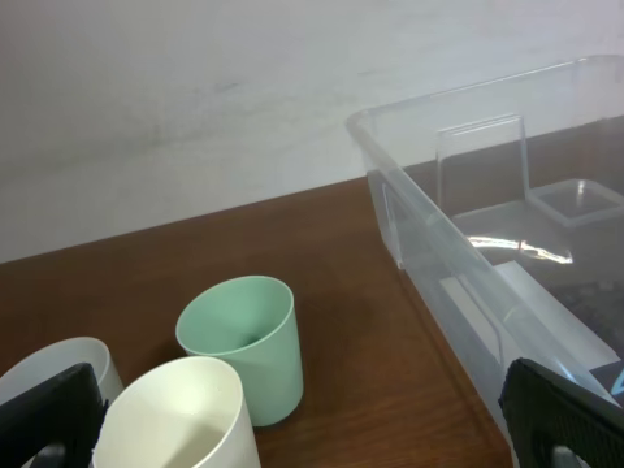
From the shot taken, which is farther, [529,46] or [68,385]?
[529,46]

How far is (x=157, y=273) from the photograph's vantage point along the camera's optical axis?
0.510 meters

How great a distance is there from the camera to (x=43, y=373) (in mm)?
275

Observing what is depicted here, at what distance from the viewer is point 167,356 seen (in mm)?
379

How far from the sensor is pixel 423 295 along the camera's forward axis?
37.1cm

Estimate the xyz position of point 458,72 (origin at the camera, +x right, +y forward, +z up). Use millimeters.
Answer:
(202, 584, 223)

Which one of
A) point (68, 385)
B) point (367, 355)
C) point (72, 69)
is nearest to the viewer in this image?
point (68, 385)

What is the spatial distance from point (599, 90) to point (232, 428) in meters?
0.471

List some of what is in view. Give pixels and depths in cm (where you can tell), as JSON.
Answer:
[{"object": "cream cup", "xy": [169, 416], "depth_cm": 24.8}, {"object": "green cup", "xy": [242, 339]}, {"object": "grey cup", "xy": [61, 358], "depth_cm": 28.1}]

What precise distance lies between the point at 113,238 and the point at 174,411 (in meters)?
0.452

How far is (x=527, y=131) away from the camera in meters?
0.455

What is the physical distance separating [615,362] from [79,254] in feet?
2.076

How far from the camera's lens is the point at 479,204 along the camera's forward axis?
482 mm

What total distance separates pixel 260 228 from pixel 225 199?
99 millimetres

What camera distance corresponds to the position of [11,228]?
0.608 metres

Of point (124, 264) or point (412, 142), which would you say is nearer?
point (412, 142)

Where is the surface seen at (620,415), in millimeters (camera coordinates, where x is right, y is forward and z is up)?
(50, 68, -29)

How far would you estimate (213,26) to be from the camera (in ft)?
1.715
